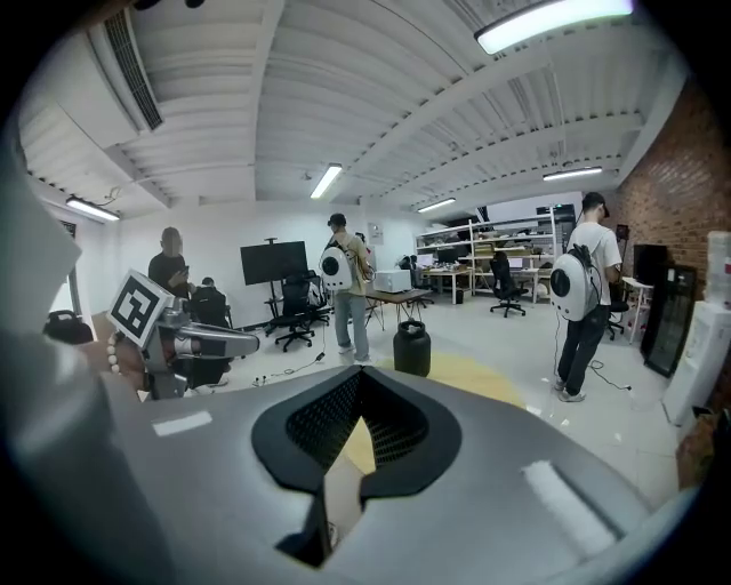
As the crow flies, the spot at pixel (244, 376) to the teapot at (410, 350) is two hundred seventeen centimetres.
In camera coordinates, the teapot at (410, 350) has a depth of fifty-three centimetres.
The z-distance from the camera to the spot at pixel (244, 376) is one hundred seventy centimetres.
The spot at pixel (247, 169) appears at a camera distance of two hundred seven centimetres.
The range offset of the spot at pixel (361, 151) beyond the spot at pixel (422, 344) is one hundred eighty-one centimetres.
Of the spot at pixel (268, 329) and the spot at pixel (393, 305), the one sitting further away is the spot at pixel (393, 305).
